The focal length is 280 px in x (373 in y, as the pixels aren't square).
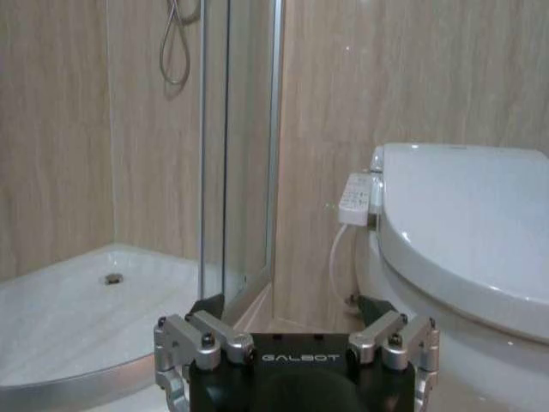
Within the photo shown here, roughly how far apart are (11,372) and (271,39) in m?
1.072

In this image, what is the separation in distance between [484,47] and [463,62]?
0.057m

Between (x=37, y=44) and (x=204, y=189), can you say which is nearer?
(x=204, y=189)

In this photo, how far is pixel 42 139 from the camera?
3.461 ft

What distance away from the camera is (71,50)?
1.125 meters

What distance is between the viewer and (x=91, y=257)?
4.084 ft

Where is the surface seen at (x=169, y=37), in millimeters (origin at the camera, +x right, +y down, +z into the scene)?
(-434, -523, 1116)

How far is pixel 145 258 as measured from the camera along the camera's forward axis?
1.282m

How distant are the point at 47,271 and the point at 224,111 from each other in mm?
926

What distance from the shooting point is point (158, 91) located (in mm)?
1163

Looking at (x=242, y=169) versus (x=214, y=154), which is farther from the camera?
(x=242, y=169)

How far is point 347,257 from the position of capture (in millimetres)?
1024

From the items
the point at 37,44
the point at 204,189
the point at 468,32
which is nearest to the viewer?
the point at 204,189

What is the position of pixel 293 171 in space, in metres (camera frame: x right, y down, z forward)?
(0.063, -0.111, 1.050)

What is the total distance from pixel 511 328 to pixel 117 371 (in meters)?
0.695

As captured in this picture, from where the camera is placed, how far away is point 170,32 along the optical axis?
1.111 meters

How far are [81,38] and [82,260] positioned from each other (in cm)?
71.1

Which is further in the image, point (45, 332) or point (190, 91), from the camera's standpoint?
point (190, 91)

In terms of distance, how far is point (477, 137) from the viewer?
2.814ft

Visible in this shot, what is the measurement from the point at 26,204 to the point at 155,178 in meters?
0.453

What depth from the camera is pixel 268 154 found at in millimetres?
1047

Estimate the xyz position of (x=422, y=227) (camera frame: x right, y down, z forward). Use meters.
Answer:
(0.250, 0.021, 0.475)

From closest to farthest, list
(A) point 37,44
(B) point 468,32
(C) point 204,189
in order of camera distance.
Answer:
(C) point 204,189 → (B) point 468,32 → (A) point 37,44
